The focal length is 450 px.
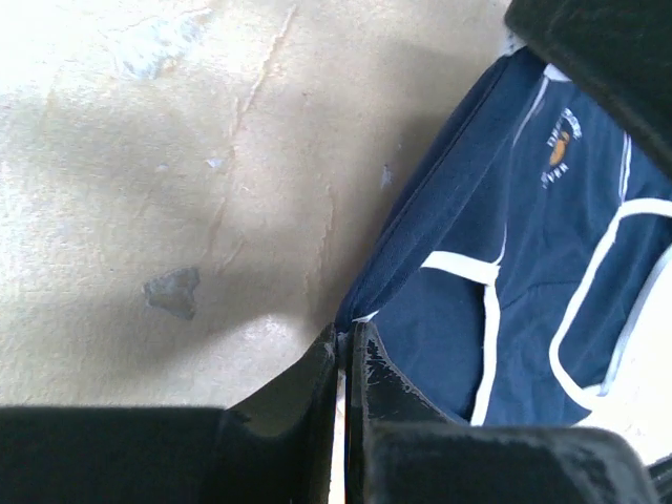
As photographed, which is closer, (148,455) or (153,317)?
(148,455)

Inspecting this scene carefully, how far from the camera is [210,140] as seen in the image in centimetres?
13.8

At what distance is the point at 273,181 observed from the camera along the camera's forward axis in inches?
5.92

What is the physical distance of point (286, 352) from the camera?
0.169 metres

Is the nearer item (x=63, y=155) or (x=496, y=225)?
(x=63, y=155)

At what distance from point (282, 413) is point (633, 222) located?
0.901 feet

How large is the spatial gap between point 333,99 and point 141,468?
13.9cm

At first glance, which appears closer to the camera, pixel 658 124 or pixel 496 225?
pixel 658 124

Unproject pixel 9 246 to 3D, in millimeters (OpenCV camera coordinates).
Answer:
(-82, -1, 120)

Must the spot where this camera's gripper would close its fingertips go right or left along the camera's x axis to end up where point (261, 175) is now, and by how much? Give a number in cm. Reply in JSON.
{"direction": "left", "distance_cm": 3.0}

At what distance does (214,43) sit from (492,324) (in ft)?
0.550

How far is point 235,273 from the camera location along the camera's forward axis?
0.497 ft

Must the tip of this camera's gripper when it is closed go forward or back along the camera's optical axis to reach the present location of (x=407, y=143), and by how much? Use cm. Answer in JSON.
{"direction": "forward", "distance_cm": 2.5}

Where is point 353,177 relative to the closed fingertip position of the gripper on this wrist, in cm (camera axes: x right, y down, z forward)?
(0.1, -5.3, 1.7)

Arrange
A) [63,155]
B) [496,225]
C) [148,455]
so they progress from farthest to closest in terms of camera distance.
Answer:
[496,225] → [63,155] → [148,455]

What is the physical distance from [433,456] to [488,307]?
0.189 m

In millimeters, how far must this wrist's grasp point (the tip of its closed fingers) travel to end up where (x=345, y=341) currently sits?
22

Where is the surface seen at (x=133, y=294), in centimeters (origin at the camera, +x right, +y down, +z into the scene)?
(-5.9, 1.2, 13.8)

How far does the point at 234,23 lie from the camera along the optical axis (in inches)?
5.22

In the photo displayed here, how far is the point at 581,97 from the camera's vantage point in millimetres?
206

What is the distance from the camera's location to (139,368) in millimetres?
144

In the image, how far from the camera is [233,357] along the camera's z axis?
0.159 meters

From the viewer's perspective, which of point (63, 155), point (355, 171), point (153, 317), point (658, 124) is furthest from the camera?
point (355, 171)

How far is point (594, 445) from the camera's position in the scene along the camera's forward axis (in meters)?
0.031

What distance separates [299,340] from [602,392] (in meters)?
0.249

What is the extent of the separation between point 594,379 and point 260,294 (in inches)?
10.00

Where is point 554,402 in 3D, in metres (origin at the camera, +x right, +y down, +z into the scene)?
(0.136, 0.094, 0.267)
